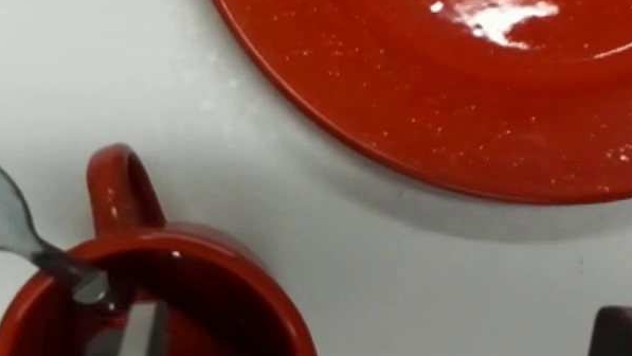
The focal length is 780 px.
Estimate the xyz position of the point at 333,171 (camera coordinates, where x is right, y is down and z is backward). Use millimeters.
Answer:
(6, -2, -289)

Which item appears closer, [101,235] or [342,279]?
[101,235]

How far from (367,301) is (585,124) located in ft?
0.316

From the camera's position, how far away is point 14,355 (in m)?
0.206

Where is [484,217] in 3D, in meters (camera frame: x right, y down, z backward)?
(0.061, 0.015, -0.293)

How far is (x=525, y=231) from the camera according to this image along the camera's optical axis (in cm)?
29.4

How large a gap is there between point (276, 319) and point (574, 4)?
162 millimetres

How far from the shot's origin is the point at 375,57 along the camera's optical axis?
10.69 inches

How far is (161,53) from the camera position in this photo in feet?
0.931

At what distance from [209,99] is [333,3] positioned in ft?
0.182

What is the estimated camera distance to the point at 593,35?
0.290 metres

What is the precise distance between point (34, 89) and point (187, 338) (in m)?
0.109

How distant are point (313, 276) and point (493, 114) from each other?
3.32 inches

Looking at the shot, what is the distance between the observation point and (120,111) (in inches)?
11.13

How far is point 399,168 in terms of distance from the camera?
0.264 metres

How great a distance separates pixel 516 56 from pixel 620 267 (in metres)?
0.087

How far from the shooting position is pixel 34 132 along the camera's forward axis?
0.922ft

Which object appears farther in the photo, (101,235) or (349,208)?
(349,208)

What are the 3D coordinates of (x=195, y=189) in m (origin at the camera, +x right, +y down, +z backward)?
(-0.045, 0.004, -0.285)

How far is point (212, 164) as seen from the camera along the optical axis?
285 mm
